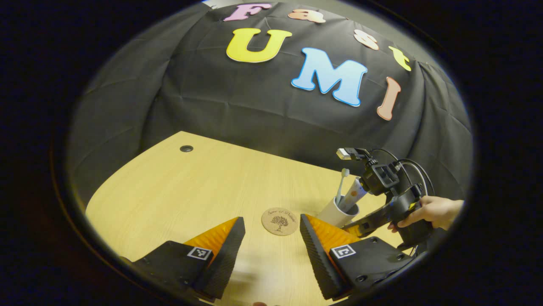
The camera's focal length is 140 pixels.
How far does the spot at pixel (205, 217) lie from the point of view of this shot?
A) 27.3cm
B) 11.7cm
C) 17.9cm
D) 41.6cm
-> A
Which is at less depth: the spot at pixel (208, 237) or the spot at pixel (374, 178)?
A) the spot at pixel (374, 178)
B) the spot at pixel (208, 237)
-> B
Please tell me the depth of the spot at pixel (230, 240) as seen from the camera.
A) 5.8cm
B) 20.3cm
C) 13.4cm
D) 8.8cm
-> D
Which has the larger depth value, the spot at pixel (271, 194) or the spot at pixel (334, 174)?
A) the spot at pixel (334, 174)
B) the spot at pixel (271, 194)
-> A
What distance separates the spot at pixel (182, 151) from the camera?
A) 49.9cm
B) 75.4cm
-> A
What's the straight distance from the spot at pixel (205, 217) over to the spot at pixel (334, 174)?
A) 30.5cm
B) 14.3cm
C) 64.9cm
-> C
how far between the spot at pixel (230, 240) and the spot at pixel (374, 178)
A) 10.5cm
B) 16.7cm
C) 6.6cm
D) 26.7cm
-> D
